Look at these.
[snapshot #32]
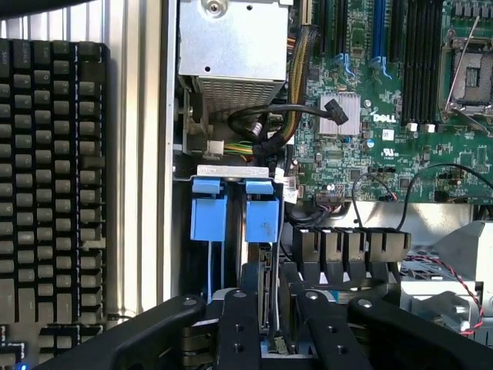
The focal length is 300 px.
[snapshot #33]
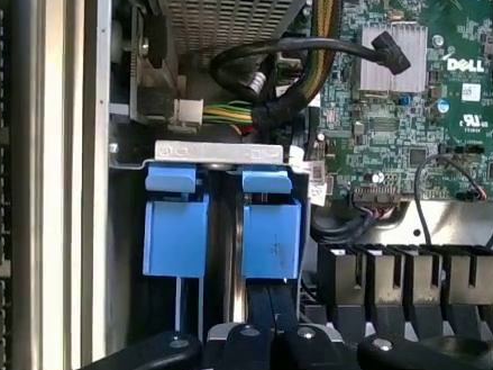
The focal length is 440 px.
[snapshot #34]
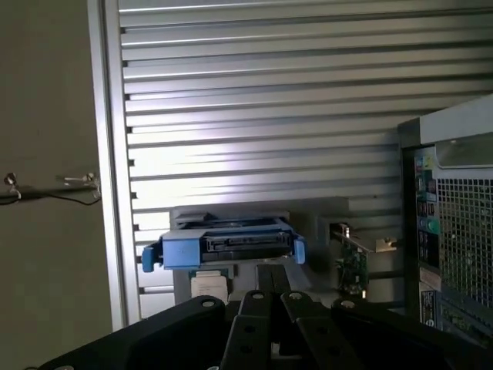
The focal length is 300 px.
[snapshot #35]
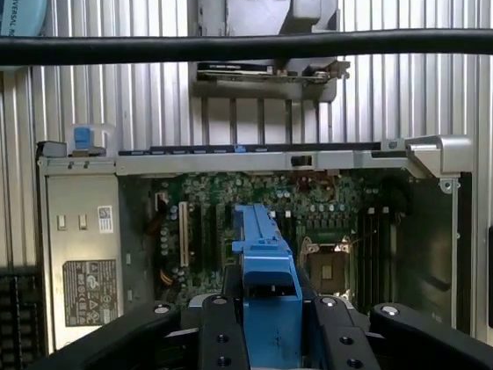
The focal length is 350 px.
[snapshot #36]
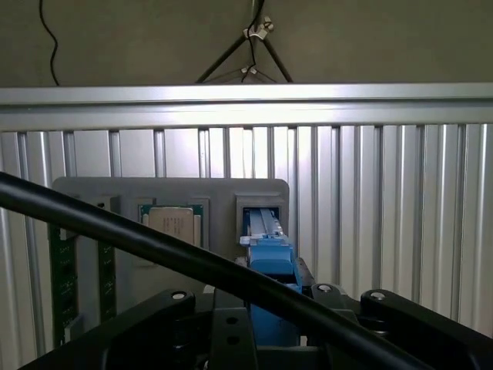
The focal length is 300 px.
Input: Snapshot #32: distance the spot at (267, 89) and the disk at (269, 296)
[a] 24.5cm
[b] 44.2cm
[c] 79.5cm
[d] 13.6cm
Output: d
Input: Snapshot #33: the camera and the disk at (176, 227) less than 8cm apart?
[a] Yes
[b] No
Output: b
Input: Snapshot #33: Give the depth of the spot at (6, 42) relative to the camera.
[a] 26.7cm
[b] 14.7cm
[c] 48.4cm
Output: a
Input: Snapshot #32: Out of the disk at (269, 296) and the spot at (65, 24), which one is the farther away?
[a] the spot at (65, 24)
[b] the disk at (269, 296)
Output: a
